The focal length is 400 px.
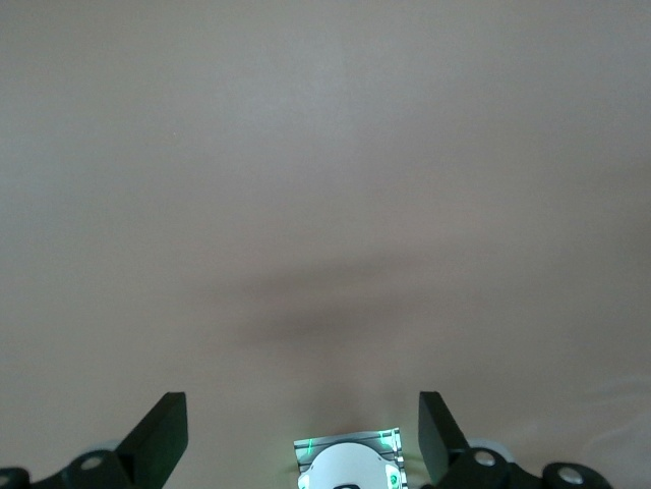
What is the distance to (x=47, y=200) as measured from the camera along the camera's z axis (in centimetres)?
61.9

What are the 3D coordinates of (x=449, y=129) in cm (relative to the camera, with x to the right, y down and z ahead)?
(18.3, -18.0, 59.6)

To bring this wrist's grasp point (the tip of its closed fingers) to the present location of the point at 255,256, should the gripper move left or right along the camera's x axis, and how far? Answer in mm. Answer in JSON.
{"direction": "left", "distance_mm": 107}

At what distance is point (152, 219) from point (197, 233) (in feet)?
0.25

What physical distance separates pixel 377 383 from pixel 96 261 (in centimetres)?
51.7

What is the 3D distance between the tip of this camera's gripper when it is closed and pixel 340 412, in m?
0.59

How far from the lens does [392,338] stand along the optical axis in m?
0.67

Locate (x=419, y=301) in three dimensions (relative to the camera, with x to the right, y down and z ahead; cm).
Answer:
(15.1, 8.7, 65.6)

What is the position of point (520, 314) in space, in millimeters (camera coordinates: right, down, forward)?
(323, 110, 661)

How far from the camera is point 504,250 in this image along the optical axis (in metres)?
0.64

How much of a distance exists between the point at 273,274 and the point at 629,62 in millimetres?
621

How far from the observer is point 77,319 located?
0.66 m

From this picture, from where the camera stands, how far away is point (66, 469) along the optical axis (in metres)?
0.10

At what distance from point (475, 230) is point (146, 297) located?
1.805ft

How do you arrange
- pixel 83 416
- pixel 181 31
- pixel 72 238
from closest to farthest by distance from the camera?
pixel 181 31, pixel 72 238, pixel 83 416

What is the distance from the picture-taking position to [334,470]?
671 mm

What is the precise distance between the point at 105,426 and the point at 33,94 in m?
0.57

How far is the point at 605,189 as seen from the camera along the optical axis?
61.5 centimetres

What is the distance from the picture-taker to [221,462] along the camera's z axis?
2.383 feet

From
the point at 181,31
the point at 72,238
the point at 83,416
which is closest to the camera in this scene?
the point at 181,31

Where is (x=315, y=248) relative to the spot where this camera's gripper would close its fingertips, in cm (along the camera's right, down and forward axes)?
(-1.0, -6.4, 47.2)

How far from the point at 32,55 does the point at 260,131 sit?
13.68 inches

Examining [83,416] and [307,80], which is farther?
[83,416]

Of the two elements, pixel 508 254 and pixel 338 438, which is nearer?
pixel 508 254

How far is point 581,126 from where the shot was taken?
23.38 inches

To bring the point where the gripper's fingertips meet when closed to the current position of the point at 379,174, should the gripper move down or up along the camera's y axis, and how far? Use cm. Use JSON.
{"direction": "up", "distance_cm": 17.7}
